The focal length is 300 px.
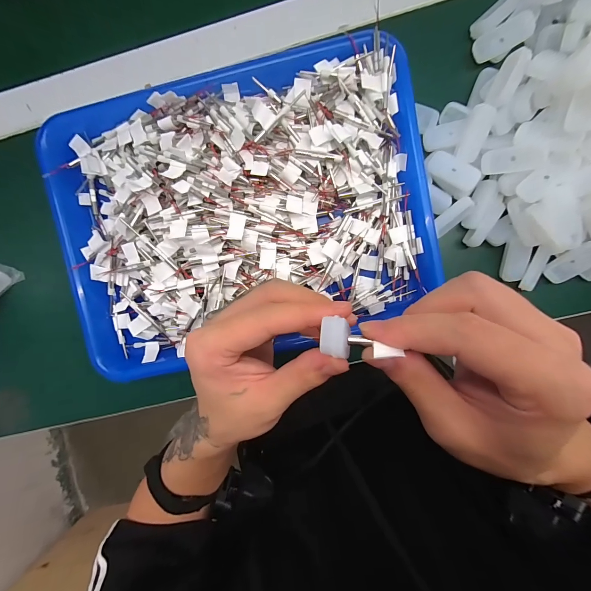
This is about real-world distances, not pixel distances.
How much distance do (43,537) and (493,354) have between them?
4.723 feet

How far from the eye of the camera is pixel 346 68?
9.58 inches

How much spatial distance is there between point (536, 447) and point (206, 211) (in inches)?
10.31

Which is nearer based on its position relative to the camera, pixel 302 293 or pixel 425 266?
pixel 302 293

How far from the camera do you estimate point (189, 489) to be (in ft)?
0.856

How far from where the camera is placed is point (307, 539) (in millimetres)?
248

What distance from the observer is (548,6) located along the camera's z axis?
25.0 centimetres

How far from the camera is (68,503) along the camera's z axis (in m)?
1.072

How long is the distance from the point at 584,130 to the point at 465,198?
0.270ft

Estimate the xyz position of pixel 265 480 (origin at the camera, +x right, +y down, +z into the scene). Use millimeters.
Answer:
(-28, 174, 285)

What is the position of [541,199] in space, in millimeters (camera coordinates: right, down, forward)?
(195, -77, 240)

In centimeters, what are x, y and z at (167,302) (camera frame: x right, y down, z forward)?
(-11.8, 0.6, 27.8)

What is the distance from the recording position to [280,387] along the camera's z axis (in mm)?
168

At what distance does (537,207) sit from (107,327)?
395mm

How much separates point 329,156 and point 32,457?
133.5cm

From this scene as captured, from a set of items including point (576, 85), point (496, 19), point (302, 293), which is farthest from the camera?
point (496, 19)

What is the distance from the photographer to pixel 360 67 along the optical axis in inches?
9.94

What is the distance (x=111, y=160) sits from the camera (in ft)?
0.934

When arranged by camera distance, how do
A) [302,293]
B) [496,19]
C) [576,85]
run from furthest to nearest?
[496,19] > [576,85] > [302,293]

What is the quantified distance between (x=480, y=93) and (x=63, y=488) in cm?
153.3

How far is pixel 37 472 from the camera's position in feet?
3.297

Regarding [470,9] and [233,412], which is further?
[470,9]
